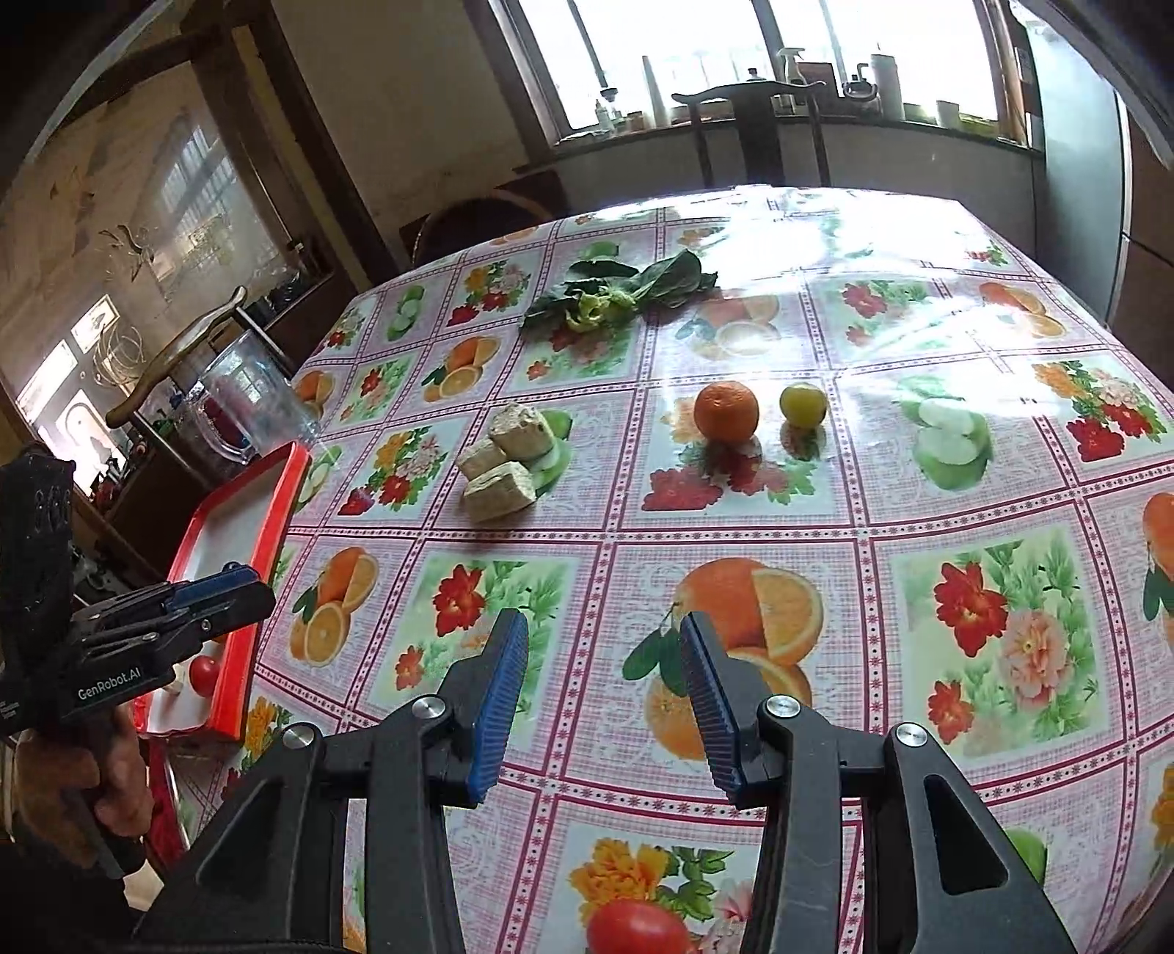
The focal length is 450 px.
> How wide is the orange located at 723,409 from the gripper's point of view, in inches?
1.4 inches
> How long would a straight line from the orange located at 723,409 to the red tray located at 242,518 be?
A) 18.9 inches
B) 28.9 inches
A)
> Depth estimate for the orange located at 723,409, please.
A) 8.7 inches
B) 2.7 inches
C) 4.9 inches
A)
